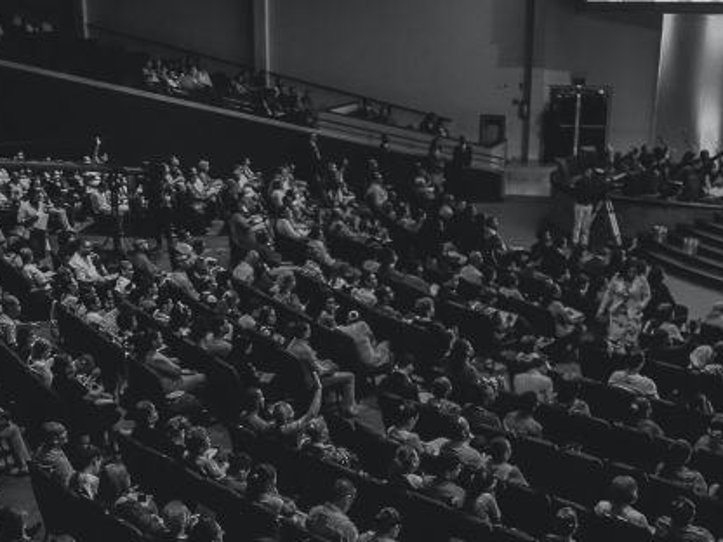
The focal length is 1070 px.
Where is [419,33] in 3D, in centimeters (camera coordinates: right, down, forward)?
(126, -513, 2319)

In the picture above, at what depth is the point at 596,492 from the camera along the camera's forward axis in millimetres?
7494

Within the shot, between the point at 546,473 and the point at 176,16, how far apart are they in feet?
62.4

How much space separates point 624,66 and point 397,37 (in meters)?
4.87

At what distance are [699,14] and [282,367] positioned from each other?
13475mm

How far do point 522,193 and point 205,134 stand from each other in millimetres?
6604

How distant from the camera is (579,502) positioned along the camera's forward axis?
24.9ft

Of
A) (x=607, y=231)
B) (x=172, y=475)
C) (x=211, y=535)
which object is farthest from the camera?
(x=607, y=231)

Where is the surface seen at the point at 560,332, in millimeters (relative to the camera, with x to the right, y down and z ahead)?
(2176, 675, 11756)

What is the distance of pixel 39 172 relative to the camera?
1757 centimetres

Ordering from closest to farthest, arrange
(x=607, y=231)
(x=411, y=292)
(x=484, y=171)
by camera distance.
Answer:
(x=411, y=292)
(x=607, y=231)
(x=484, y=171)

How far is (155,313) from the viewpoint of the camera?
36.0 feet

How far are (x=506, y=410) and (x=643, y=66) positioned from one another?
15.2 m

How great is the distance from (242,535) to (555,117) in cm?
1774

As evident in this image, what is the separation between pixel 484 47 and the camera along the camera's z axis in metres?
22.9

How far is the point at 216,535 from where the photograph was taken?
5.75 meters

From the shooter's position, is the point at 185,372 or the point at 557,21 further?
the point at 557,21

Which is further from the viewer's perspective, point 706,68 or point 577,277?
point 706,68

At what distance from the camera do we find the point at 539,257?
547 inches

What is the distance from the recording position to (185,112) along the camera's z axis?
21.4m

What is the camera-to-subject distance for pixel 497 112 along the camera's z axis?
23.1 metres

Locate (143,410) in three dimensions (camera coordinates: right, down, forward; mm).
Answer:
(-1592, 1021, 7783)

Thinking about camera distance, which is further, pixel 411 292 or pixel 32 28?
pixel 32 28
